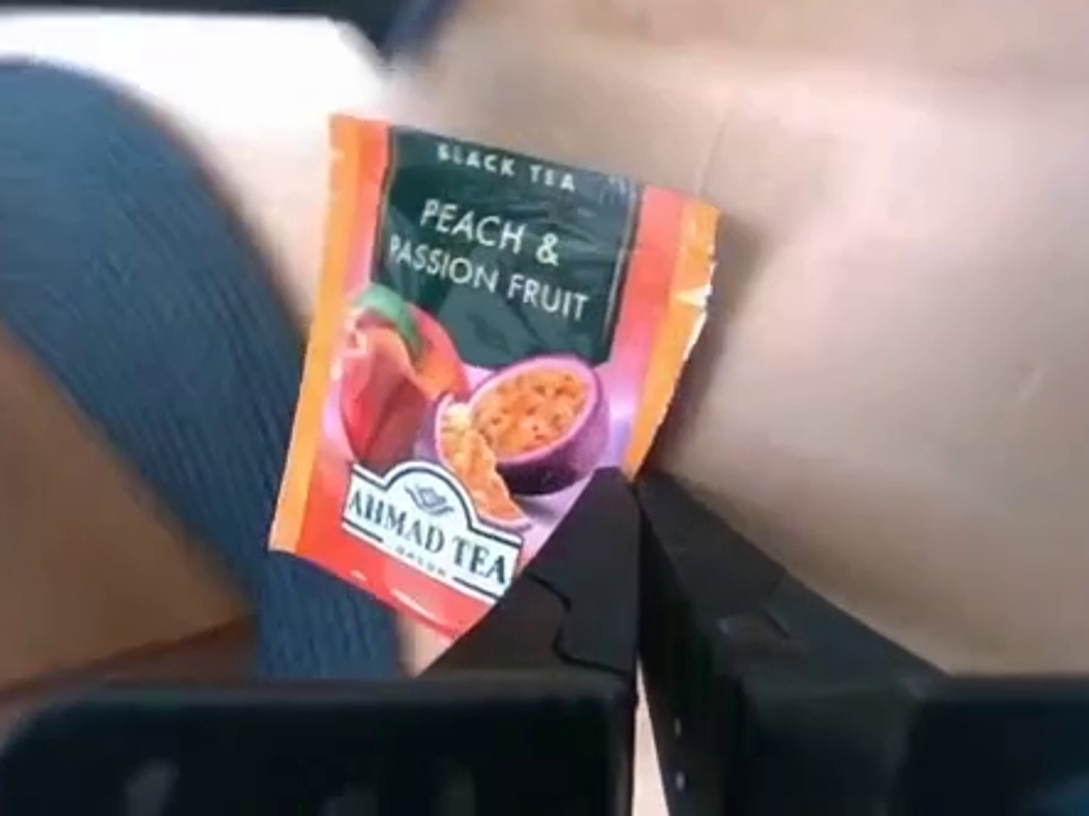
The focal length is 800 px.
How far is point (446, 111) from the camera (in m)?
0.130
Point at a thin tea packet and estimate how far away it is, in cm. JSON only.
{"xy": [519, 266], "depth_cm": 11.6}
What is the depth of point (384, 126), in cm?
12.7
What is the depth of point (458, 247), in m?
0.121
